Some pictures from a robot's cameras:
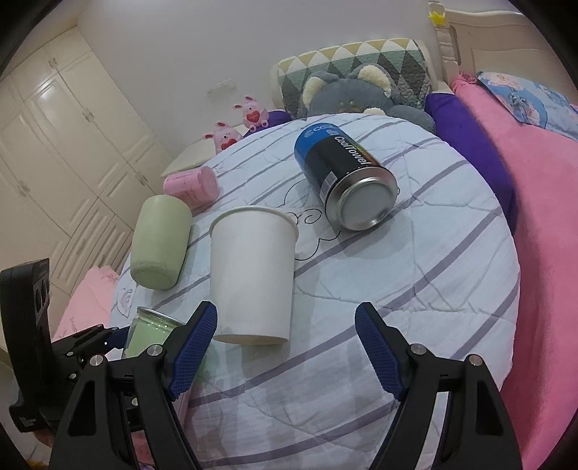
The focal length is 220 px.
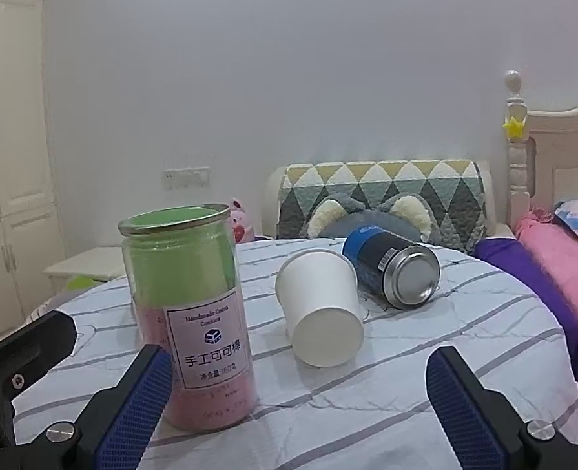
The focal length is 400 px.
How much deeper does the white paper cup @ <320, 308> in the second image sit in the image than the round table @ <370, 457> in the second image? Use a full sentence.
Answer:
Measured from the camera, the white paper cup @ <320, 308> in the second image sits behind the round table @ <370, 457> in the second image by 8.7cm.
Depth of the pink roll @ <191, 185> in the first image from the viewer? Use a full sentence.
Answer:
The pink roll @ <191, 185> in the first image sits 28.5cm from the camera.
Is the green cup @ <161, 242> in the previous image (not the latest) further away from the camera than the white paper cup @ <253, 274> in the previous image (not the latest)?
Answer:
yes
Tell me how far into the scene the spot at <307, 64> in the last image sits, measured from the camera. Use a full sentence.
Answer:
Relative to the camera, the spot at <307, 64> in the last image sits at a depth of 134.9cm.
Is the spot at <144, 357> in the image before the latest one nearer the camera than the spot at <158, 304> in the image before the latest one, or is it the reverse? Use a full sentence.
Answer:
Weighing the spot at <144, 357> in the image before the latest one against the spot at <158, 304> in the image before the latest one for camera distance, the nearer is the spot at <144, 357> in the image before the latest one.
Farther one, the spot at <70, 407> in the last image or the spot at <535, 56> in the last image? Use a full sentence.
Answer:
Between the spot at <70, 407> in the last image and the spot at <535, 56> in the last image, the greater distance from the camera belongs to the spot at <535, 56> in the last image.
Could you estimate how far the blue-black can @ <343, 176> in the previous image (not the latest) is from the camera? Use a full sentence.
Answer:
Seen from the camera, the blue-black can @ <343, 176> in the previous image (not the latest) lies at a depth of 14.6cm.
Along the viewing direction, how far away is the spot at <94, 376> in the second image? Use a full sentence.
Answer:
The depth of the spot at <94, 376> in the second image is 27.8cm.
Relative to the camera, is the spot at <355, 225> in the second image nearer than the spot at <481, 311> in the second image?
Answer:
no
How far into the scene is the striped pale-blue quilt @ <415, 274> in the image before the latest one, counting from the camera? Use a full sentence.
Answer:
The camera is separated from the striped pale-blue quilt @ <415, 274> in the image before the latest one by 13.9cm.
